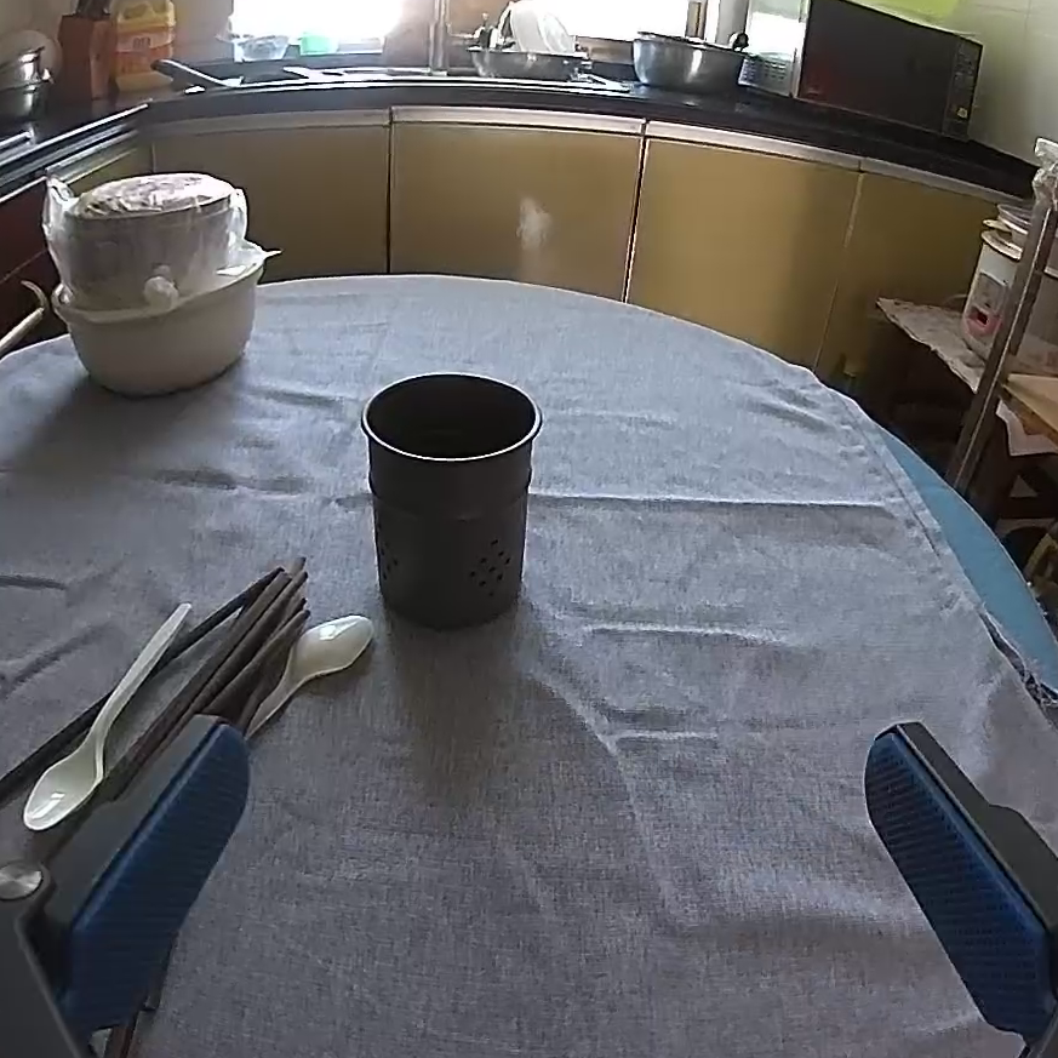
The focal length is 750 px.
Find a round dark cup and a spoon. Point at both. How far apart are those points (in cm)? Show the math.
Round dark cup: pixel (447, 434), depth ~ 36.8 cm
Spoon: pixel (76, 773), depth ~ 25.9 cm
Offset in the image plane ~ 21.5 cm
Depth offset = 36.8 - 25.9 = 10.9 cm
Total distance = sqrt(offset in the image plane**2 + depth offset**2) = sqrt(21.5**2 + 10.9**2) = 24.1 cm
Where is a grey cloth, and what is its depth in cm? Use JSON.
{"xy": [554, 921], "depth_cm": 24.4}
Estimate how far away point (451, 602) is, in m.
0.351
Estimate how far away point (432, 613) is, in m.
0.356
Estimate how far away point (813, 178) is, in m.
1.198
